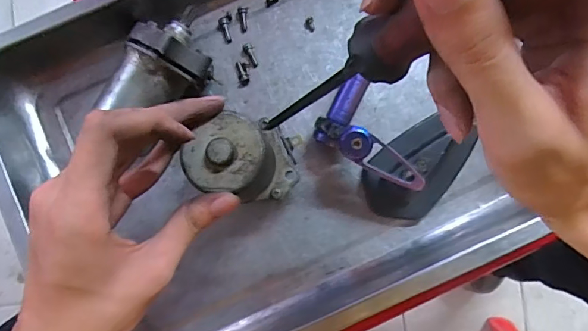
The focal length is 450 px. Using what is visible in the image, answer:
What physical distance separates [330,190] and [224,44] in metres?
0.150

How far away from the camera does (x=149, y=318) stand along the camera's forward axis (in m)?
0.346

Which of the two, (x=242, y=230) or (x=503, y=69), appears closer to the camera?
(x=503, y=69)

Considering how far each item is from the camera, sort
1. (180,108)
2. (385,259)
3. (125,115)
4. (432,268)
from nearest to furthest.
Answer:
(125,115)
(180,108)
(432,268)
(385,259)

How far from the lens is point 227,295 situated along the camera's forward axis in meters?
0.349

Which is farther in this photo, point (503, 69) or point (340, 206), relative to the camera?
point (340, 206)

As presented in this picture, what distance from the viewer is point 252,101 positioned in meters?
0.365

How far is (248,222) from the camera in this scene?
1.180 ft

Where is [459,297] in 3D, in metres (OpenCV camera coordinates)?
(0.283, 0.225, 0.767)

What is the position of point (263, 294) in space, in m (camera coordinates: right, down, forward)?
(-0.023, 0.100, 0.349)

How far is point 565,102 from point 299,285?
25.5 cm

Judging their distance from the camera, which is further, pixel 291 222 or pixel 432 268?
pixel 291 222

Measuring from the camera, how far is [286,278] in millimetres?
351

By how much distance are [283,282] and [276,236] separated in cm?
3.6

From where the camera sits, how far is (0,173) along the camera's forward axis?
0.314 meters

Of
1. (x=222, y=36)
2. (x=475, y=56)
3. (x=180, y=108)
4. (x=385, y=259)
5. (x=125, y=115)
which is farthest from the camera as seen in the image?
(x=222, y=36)

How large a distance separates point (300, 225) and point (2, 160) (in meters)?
0.221

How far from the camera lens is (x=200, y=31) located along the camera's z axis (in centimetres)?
37.5

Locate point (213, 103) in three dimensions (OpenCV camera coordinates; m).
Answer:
(-0.045, -0.035, 0.250)

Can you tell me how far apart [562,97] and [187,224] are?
0.184 m

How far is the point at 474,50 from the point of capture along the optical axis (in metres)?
0.116

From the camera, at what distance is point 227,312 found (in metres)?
0.347

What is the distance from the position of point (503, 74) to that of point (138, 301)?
19.6 cm
